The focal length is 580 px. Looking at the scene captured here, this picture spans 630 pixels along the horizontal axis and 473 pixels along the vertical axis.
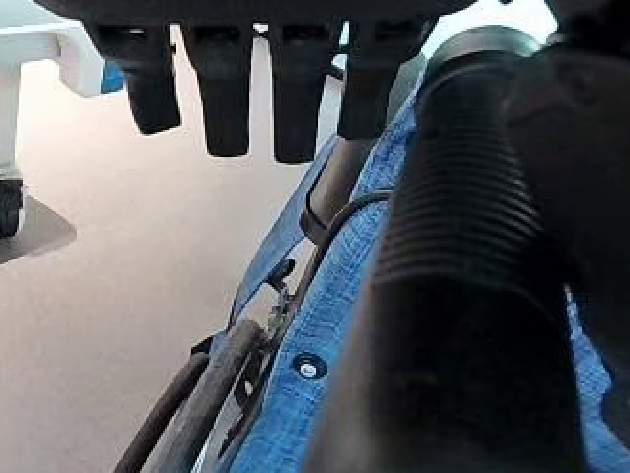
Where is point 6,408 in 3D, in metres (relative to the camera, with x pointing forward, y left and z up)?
(0.688, 0.371, -0.207)

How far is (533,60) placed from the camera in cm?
5.6

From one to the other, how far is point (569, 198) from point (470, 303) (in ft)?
0.052

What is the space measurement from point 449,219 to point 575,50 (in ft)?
0.068

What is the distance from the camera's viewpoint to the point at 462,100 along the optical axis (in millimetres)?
107

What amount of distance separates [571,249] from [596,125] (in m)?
0.014

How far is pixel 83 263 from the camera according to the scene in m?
0.914

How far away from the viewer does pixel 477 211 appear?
6.5 centimetres

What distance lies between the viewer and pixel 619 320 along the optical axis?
0.205 feet

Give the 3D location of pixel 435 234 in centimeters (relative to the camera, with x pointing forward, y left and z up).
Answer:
(6.2, -1.3, 0.0)

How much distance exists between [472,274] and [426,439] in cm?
1.9

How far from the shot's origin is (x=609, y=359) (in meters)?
0.068

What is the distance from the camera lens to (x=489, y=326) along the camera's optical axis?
0.051m

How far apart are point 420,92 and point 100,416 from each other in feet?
2.326

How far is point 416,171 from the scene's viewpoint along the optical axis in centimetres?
7.7

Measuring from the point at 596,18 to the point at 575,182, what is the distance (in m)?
0.015

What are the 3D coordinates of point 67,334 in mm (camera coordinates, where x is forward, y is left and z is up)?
(801, 346, -136)

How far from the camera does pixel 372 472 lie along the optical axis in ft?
0.138
